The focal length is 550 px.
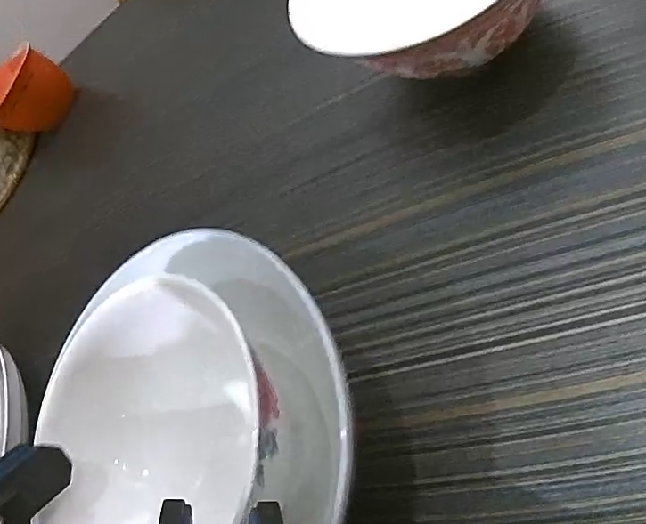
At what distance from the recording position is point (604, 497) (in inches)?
5.23

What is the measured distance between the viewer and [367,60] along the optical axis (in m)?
0.186

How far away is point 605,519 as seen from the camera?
130mm

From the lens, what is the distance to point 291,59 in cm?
29.4

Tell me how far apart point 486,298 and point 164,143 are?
23.9 centimetres

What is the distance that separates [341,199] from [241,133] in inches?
3.51

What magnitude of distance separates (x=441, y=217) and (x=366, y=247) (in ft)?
0.108

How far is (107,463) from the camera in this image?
18.0 centimetres

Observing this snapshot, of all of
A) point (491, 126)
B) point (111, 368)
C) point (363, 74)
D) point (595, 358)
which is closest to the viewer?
point (595, 358)

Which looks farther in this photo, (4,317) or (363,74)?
(4,317)

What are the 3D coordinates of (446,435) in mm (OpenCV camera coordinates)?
(42, 54, 168)

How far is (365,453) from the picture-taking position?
0.597 feet

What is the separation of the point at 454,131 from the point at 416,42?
54 millimetres

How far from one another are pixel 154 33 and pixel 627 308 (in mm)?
411

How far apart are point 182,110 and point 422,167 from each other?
0.190m

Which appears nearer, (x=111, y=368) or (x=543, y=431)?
(x=543, y=431)

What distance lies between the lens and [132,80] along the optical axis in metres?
0.412

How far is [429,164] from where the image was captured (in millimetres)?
215

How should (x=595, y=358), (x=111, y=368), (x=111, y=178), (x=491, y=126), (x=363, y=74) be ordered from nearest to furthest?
(x=595, y=358)
(x=111, y=368)
(x=491, y=126)
(x=363, y=74)
(x=111, y=178)

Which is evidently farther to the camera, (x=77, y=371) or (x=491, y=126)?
(x=491, y=126)

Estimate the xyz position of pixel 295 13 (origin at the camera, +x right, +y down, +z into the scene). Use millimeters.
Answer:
(-7, -105, 214)

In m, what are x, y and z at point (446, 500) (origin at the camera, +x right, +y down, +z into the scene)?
(0.042, 0.073, 0.159)

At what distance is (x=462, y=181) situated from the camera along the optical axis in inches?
8.00
